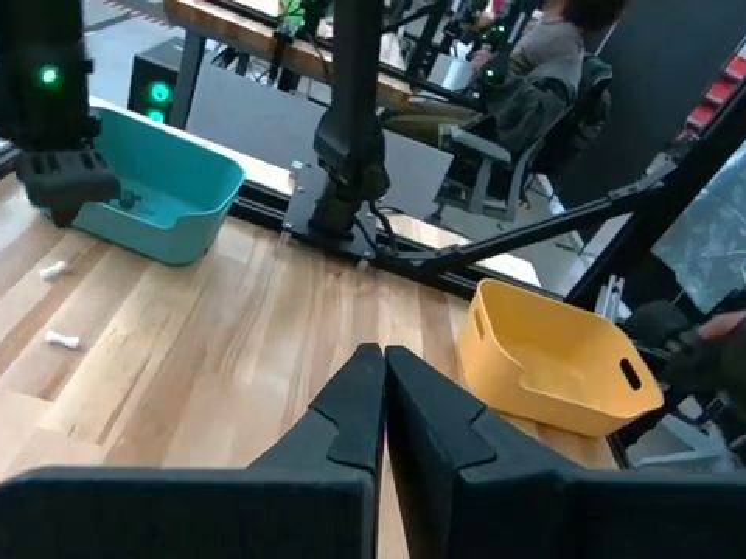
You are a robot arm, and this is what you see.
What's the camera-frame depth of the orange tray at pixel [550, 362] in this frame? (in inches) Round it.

25 inches or so.

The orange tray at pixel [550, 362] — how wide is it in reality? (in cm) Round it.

Maybe 21 centimeters.

